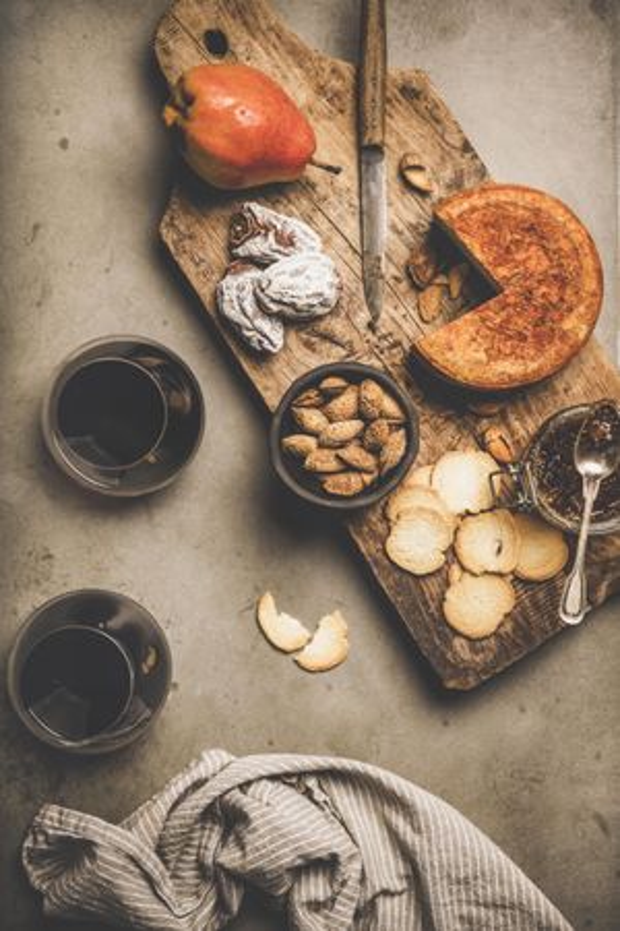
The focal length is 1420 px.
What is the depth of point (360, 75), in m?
0.929
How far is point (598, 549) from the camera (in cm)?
92.0
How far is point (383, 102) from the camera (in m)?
0.928
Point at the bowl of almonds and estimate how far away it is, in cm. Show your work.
Location: (344, 435)
Edges: (282, 478), (404, 392)
Size in the image = √((404 − 282)² + (478 − 392)²) = 149 px
Physical size ≈ 9.4 cm
Distance = focal length × physical size ÷ size in the image = 1420 × 9.4 ÷ 149 = 89.6 cm
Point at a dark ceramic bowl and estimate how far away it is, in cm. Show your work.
Location: (290, 427)
Edges: (288, 487), (395, 383)
Size in the image = √((395 − 288)² + (487 − 383)²) = 149 px
Physical size ≈ 9.3 cm
Distance = focal length × physical size ÷ size in the image = 1420 × 9.3 ÷ 149 = 88.6 cm
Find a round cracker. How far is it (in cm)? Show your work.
Location: (478, 605)
Edges: (447, 621), (511, 586)
Size in the image = √((511 − 447)² + (621 − 586)²) = 73 px
Physical size ≈ 4.7 cm
Distance = focal length × physical size ÷ size in the image = 1420 × 4.7 ÷ 73 = 91.4 cm
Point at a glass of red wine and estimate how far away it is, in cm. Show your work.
Location: (89, 671)
Edges: (34, 733), (143, 609)
Size in the image = √((143 − 34)² + (733 − 609)²) = 165 px
Physical size ≈ 10.1 cm
Distance = focal length × physical size ÷ size in the image = 1420 × 10.1 ÷ 165 = 86.9 cm
